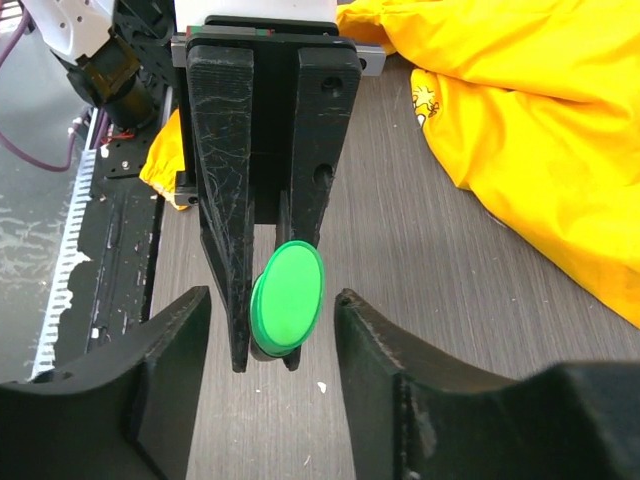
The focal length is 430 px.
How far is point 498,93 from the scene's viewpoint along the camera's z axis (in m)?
0.457

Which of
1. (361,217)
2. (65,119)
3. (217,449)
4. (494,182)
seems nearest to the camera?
(217,449)

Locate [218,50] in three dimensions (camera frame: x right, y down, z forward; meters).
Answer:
(-0.034, -0.063, 0.142)

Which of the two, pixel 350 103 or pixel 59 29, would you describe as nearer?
pixel 350 103

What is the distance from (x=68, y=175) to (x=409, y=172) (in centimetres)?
45.2

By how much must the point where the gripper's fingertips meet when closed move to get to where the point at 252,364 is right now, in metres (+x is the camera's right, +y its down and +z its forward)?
(-0.051, 0.106, 0.282)

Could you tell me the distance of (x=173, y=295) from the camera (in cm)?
47.2

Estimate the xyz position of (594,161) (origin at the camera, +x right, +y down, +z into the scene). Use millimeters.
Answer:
(262, -75, 441)

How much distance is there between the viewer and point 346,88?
153 millimetres

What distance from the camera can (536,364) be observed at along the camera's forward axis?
0.397m

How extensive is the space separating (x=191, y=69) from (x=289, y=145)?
4.6cm

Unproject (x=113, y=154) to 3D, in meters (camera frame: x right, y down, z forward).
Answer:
(-0.280, -0.116, 0.561)

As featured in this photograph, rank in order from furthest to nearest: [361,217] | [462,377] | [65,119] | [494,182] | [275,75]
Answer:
[65,119] → [361,217] → [494,182] → [275,75] → [462,377]

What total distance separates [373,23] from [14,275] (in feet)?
1.721

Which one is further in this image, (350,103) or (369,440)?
(350,103)

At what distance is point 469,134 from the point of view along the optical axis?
18.79 inches

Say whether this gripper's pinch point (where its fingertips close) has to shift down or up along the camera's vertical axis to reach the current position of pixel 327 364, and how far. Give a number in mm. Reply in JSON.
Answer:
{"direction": "down", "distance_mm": 100}

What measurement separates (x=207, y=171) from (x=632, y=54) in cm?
44.9

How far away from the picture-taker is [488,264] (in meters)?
0.440

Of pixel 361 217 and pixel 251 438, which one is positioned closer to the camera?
pixel 251 438

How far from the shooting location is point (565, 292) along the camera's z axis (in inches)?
16.50

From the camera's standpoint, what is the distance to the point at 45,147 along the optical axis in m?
0.596

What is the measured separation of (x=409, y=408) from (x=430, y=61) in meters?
0.475

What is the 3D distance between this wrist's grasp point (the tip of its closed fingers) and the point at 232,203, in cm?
3.9

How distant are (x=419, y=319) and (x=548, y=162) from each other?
0.188m

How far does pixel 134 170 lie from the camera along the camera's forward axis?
545mm

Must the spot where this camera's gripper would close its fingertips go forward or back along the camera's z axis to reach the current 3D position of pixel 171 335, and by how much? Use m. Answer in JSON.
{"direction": "back", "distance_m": 0.051}
